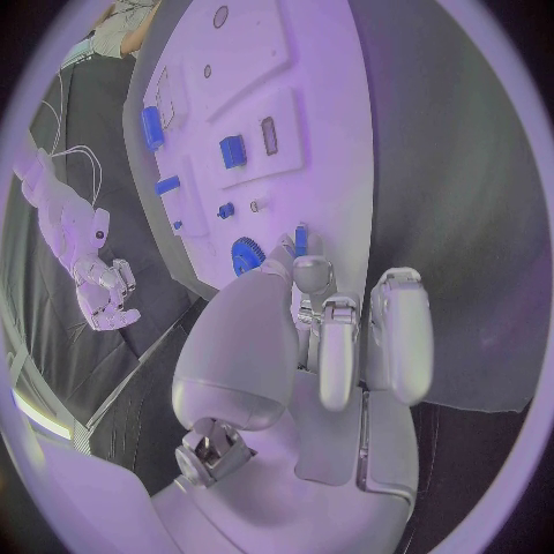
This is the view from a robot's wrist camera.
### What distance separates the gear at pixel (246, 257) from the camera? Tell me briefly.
0.194 m or so.

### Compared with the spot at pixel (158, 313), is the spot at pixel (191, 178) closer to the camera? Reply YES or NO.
YES

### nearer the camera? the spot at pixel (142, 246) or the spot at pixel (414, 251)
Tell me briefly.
The spot at pixel (414, 251) is closest.

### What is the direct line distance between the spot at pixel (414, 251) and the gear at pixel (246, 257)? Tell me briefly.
Roughly 0.179 m in a straight line.

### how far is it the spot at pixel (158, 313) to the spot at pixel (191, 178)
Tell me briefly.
approx 1.224 m

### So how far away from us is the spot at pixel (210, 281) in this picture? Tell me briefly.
It's roughly 0.355 m from the lens.

